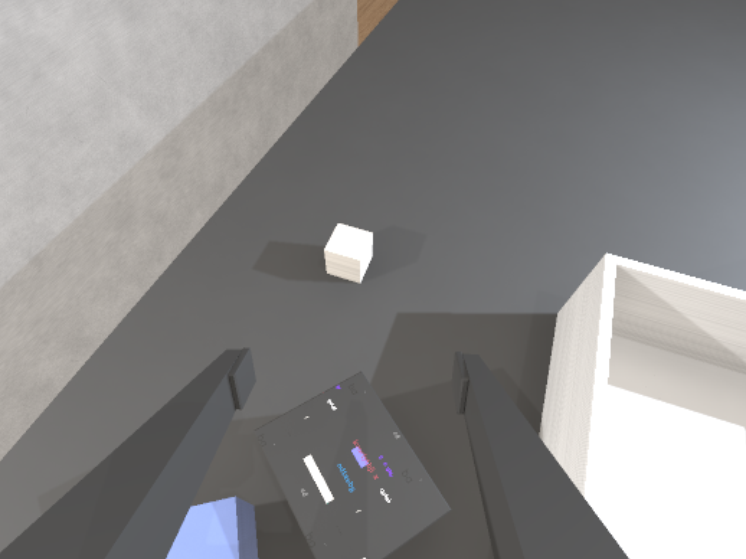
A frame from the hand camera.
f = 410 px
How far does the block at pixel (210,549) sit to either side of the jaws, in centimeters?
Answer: 8.8 cm to the left
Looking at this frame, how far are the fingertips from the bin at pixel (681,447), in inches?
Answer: approximately 12.5 in
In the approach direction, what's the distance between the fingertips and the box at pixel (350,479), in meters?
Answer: approximately 0.055 m
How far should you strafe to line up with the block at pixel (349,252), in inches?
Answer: 1.0 in to the left
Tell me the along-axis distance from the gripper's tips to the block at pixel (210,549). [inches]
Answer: approximately 1.2 in
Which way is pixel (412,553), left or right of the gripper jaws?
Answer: right
